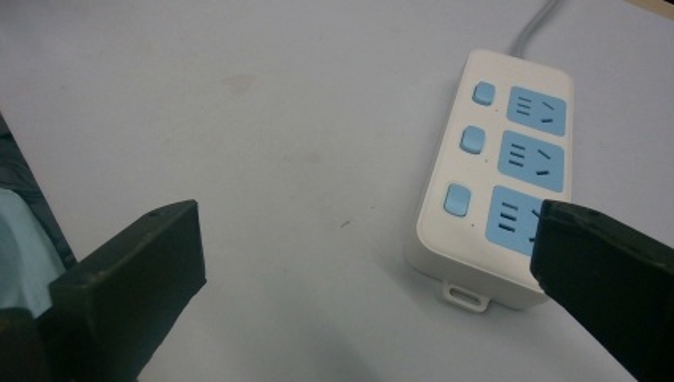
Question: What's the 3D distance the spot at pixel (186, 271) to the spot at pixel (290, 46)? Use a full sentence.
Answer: Taking depth into account, the spot at pixel (186, 271) and the spot at pixel (290, 46) are 23.9 centimetres apart.

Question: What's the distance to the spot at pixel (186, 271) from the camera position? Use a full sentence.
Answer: The range from the camera to the spot at pixel (186, 271) is 8.4 centimetres.

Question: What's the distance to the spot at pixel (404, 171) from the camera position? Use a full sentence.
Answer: The spot at pixel (404, 171) has a depth from the camera of 21.7 centimetres.

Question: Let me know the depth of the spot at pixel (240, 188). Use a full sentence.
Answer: The estimated depth of the spot at pixel (240, 188) from the camera is 20.4 centimetres.

